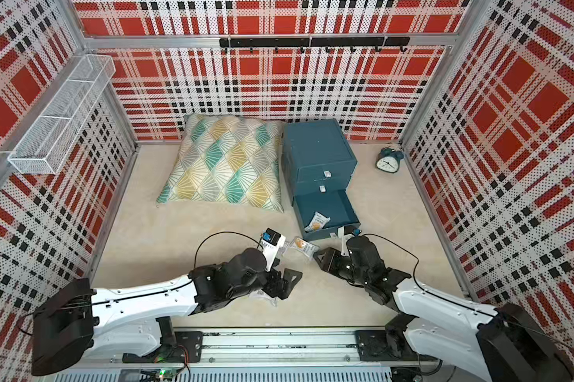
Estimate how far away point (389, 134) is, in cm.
126.3
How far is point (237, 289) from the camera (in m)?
0.609
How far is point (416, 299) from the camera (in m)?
0.565
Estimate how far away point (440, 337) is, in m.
0.563
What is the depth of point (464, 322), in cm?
47.2
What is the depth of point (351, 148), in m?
0.915
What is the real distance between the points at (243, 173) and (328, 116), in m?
0.501
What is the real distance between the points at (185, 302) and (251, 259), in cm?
14.7
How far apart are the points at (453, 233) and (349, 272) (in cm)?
50.1
